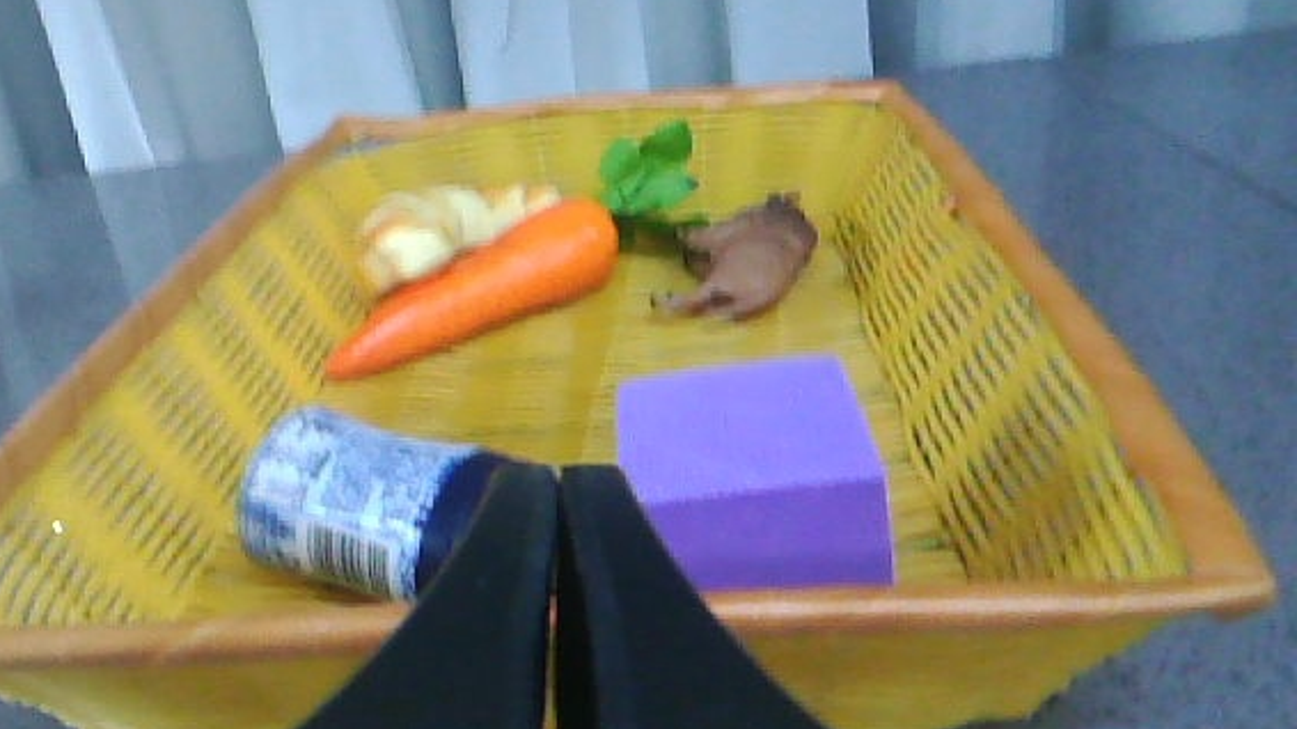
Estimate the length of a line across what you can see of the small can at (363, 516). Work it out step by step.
Physical span ≈ 4.2 cm
Edge pixels: (346, 586), (385, 432)
Apparent span = √((385 − 346)² + (586 − 432)²) = 159 px
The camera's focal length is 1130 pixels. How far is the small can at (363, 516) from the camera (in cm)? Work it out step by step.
Distance = focal length × physical span ÷ apparent span = 1130 × 4.2 ÷ 159 = 29.8 cm
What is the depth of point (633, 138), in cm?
55.5
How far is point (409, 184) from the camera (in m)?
0.56
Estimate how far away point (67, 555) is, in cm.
29.3
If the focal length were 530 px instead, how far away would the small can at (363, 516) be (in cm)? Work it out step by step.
Distance = focal length × physical span ÷ apparent span = 530 × 4.2 ÷ 159 = 14.0 cm
